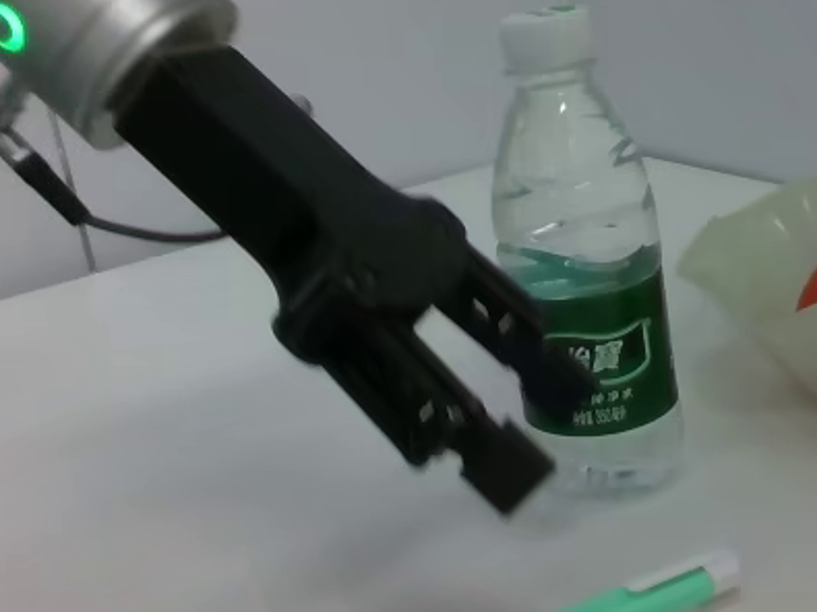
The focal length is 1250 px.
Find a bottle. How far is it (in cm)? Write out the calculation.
Pixel: (584, 286)
Edges: (547, 11), (610, 492)
Size in pixels = √((610 - 547)² + (492 - 11)²) = 485 px
True size ≈ 17.5 cm
Distance = focal length × true size / size in pixels = 1250 × 17.5 / 485 = 45.1 cm
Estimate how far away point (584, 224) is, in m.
0.425
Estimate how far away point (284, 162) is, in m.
0.344
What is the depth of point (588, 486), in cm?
45.7
